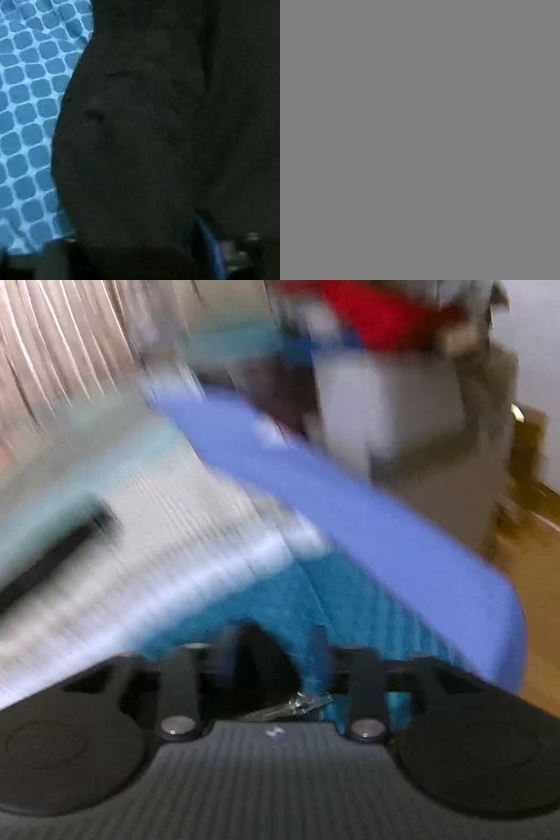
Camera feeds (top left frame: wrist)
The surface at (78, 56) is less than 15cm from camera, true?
nope
